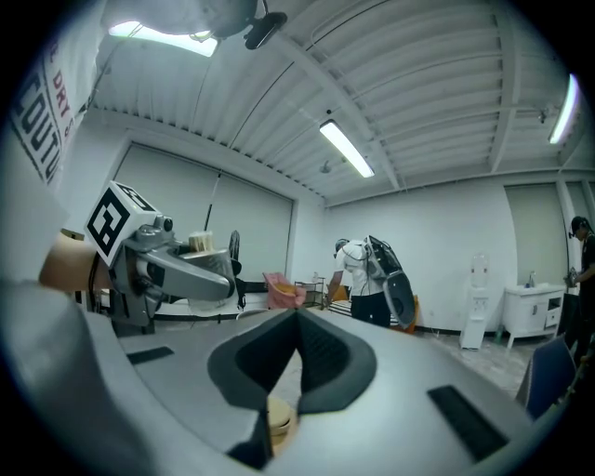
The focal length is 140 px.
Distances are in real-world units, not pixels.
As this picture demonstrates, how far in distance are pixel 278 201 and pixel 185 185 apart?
192.1 cm

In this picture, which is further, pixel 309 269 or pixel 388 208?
pixel 309 269

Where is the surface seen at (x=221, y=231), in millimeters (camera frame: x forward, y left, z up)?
(2309, 1410, 123)

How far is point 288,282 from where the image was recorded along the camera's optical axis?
280.4cm

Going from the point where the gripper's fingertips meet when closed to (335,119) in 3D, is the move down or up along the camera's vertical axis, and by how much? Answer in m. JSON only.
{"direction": "up", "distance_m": 1.607}

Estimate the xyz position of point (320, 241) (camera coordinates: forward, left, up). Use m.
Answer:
(3.714, -0.525, -0.090)

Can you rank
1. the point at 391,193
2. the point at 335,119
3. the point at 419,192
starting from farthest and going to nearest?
the point at 391,193 → the point at 419,192 → the point at 335,119

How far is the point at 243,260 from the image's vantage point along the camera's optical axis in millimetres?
2553

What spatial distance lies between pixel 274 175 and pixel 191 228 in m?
1.888

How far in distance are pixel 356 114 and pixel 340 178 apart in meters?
1.678

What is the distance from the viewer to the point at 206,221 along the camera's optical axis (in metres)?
2.132

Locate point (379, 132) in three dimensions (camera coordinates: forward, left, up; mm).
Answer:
(1545, -1116, 1490)

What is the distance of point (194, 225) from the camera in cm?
200.1

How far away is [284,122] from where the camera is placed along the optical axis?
160.6 cm

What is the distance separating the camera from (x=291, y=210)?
3.429 metres

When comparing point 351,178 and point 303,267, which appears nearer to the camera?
point 351,178

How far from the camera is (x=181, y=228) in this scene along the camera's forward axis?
1855 millimetres

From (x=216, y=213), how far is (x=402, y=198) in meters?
3.693

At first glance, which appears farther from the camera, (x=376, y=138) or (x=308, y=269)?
(x=308, y=269)

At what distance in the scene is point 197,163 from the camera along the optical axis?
6.476ft

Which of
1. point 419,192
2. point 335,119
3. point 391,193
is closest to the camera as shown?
point 335,119

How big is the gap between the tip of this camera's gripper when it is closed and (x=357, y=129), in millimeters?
2293

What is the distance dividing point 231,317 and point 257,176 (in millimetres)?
2624

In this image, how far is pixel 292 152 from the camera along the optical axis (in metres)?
2.212

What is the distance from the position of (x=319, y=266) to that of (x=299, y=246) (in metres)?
0.844

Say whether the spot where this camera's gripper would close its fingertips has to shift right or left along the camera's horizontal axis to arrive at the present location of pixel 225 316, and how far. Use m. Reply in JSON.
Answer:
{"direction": "left", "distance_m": 1.259}

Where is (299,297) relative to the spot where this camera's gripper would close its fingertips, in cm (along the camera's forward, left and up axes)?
(231.1, 0.8, -103.5)
